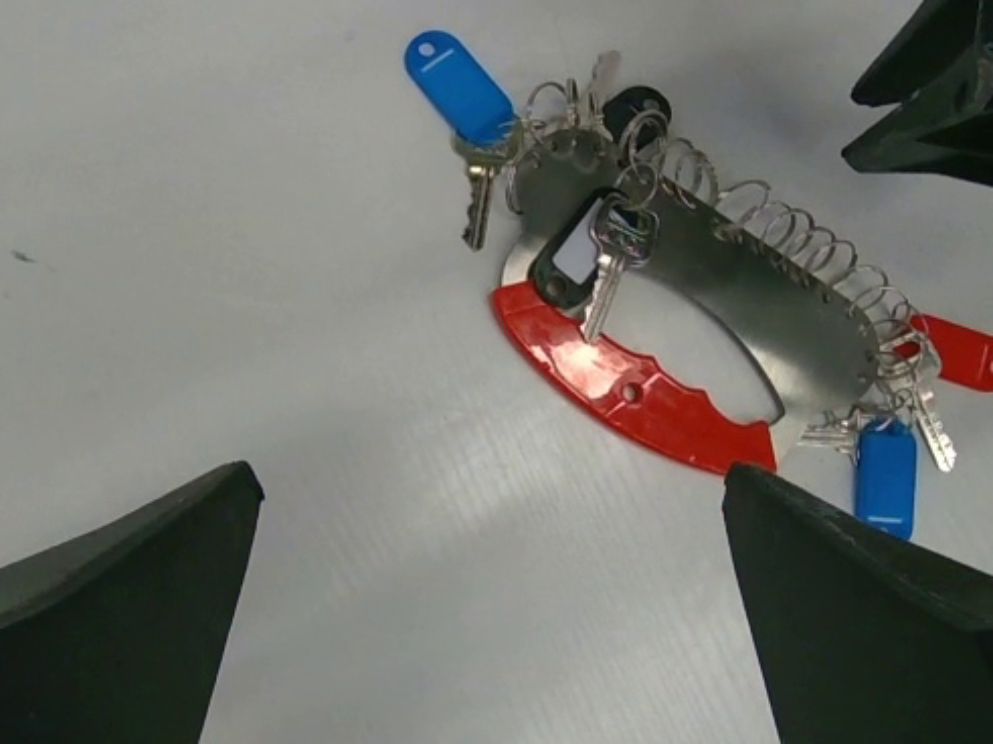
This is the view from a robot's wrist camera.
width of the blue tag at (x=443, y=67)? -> Approximately 22 millimeters.
